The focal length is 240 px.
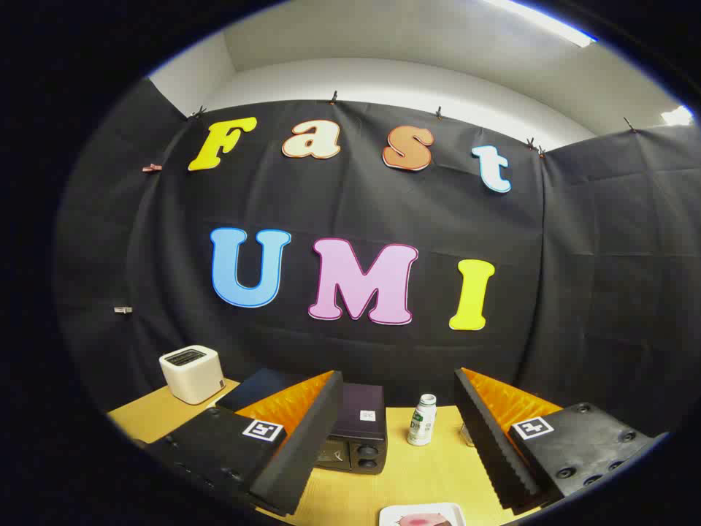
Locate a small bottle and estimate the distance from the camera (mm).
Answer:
[423,419], 422 mm

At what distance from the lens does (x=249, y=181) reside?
2.761 ft

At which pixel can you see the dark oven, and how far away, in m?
(358, 431), 0.319 m

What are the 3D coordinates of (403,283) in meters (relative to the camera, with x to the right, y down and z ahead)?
(0.184, 0.081, 0.821)

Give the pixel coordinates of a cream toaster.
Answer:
(192, 373)

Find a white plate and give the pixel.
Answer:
(422,515)

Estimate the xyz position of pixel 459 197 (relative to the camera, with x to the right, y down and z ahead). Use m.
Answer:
(0.424, -0.309, 0.855)

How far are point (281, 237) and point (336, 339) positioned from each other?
44.8 centimetres

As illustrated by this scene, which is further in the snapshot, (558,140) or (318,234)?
(558,140)

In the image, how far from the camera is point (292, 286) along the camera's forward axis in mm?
817

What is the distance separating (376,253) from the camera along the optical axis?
0.830 m

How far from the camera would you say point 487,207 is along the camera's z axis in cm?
85.4

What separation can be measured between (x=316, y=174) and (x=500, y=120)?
111.2 centimetres

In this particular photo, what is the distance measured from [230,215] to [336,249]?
0.452 meters

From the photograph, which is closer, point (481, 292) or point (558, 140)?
point (481, 292)

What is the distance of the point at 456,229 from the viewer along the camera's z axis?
0.843m

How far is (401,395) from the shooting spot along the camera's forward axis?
781 millimetres

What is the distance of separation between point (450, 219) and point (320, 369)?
0.811 metres

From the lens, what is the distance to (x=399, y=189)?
85.3 centimetres

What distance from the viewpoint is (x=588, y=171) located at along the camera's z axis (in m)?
0.592

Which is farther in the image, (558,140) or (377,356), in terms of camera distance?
(558,140)
